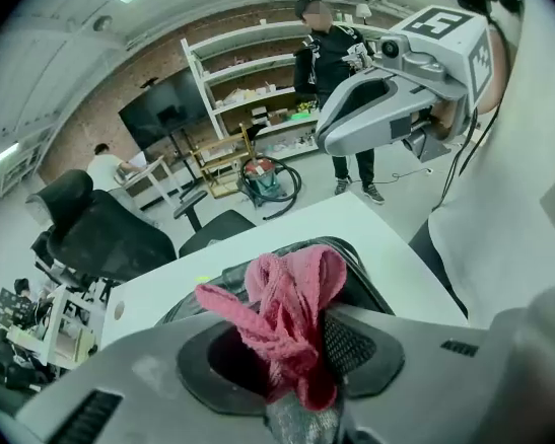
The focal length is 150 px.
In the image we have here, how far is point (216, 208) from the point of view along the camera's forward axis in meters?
1.916

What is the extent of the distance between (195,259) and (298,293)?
33.2 cm

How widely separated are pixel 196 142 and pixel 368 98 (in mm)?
2872

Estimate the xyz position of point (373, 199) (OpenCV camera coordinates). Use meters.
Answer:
(0.941, -0.231, 1.343)

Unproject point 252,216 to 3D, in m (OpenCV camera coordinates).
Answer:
(-0.271, -0.060, 1.637)

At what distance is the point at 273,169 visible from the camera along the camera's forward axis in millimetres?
1536

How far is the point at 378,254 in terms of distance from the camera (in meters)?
0.237

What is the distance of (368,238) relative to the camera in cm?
26.5

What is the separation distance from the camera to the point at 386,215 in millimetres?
1238

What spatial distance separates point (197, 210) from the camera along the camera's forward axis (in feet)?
6.634

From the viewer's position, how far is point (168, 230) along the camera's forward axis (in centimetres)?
193.4

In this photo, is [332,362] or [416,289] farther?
[416,289]

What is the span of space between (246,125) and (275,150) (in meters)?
0.694

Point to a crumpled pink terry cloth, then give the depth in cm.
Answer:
(288, 309), 8.2 cm

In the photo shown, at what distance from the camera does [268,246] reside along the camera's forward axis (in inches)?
12.39

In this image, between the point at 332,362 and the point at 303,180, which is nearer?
the point at 332,362

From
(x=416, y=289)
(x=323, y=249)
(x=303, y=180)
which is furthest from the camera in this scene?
(x=303, y=180)

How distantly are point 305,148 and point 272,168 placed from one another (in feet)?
3.321
